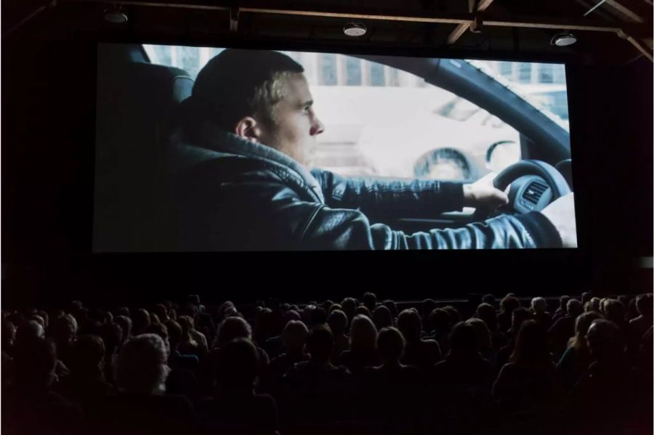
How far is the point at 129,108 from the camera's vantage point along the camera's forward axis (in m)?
6.60

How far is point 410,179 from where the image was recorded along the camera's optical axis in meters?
6.80

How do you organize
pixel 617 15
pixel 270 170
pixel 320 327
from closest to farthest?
pixel 320 327
pixel 270 170
pixel 617 15

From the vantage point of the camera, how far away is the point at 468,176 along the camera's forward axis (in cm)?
689

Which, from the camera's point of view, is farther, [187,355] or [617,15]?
[617,15]

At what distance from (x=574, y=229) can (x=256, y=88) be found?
4.32 m

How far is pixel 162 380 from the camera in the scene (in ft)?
6.92

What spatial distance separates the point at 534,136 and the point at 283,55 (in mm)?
3317

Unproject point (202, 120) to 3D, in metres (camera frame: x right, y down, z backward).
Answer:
(-1.46, -1.14, -6.64)

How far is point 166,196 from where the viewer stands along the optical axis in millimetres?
6531

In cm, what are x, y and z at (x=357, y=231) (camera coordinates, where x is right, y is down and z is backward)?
(36, 16, -668)

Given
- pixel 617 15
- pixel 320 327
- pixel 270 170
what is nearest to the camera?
pixel 320 327

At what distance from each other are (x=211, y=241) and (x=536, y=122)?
4309 millimetres

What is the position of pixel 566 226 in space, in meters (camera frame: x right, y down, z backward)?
(3.00, 0.12, -7.08)

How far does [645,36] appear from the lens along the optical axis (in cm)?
679

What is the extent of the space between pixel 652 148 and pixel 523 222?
278cm

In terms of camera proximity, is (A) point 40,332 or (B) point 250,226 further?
(B) point 250,226

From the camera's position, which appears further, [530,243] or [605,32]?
[605,32]

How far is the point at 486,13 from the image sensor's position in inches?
315

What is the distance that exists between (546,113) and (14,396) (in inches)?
266

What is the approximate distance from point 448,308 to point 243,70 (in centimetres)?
423

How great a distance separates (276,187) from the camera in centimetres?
656

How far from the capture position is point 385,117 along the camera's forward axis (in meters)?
6.93
